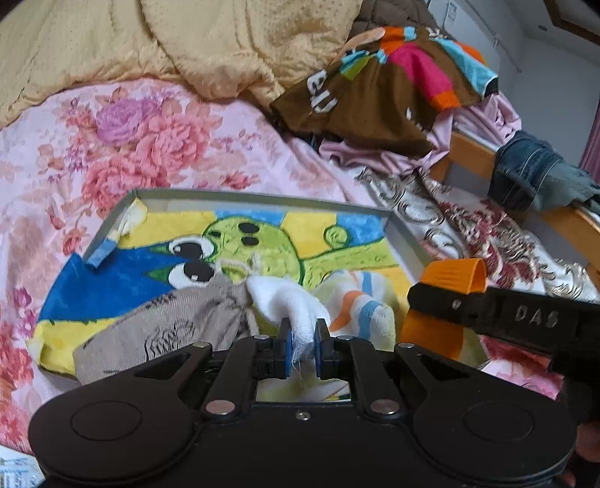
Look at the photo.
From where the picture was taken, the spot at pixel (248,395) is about 6 centimetres away.
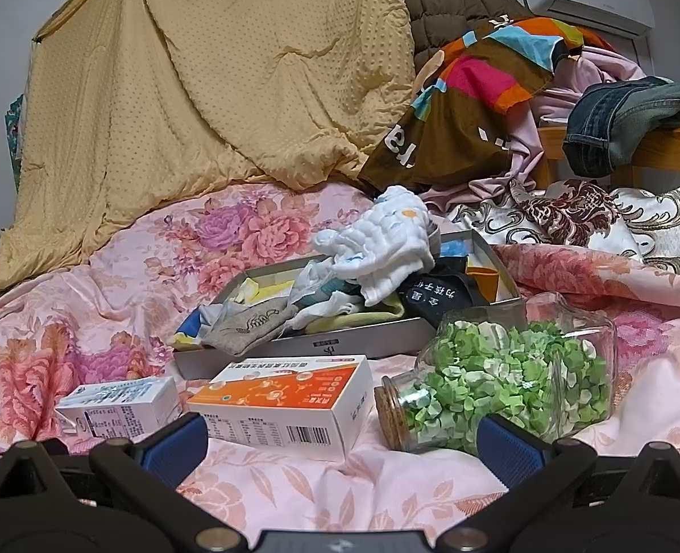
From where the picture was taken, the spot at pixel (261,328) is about 38 centimetres away.
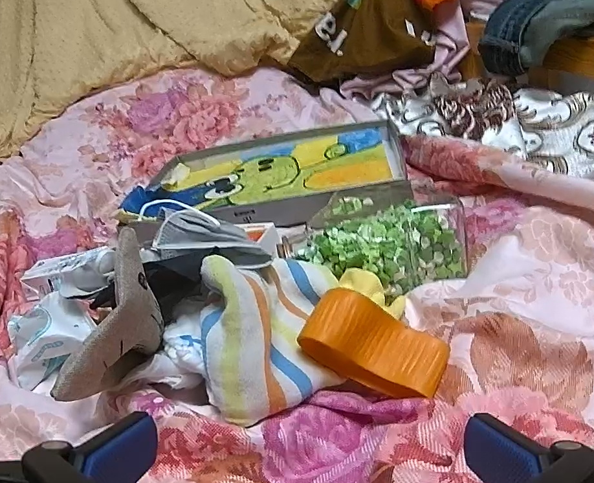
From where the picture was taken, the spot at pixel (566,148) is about 46 centimetres away.
